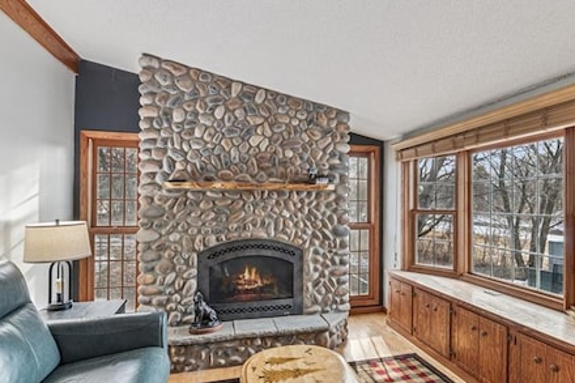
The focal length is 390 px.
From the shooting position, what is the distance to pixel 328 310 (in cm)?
388

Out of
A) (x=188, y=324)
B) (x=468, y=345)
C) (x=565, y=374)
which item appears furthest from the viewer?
(x=188, y=324)

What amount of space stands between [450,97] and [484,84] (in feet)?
1.24

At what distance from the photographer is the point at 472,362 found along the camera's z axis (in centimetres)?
281

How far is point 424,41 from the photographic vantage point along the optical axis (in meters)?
2.25

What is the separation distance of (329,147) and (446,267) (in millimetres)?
1721

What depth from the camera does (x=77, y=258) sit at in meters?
2.86

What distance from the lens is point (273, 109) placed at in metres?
3.86

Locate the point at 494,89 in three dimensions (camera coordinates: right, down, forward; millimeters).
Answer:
(1533, -750, 2817)

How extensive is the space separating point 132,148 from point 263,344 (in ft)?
8.07

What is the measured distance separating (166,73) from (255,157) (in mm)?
1108

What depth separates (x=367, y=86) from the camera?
124 inches

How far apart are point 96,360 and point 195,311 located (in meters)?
1.25

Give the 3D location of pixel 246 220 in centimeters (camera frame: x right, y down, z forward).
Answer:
(-39, 28, 373)

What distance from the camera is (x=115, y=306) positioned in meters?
3.09

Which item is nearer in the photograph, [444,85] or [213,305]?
[444,85]

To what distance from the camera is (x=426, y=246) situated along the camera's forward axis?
13.5 feet

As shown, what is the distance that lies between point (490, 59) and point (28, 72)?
3.39 m

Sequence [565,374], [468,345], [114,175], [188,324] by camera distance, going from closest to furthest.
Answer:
[565,374] → [468,345] → [188,324] → [114,175]

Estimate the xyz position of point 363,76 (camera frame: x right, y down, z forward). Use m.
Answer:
(0.59, -0.87, 2.95)

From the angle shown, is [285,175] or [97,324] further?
[285,175]

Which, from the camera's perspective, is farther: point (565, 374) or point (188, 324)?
point (188, 324)

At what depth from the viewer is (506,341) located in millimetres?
2493
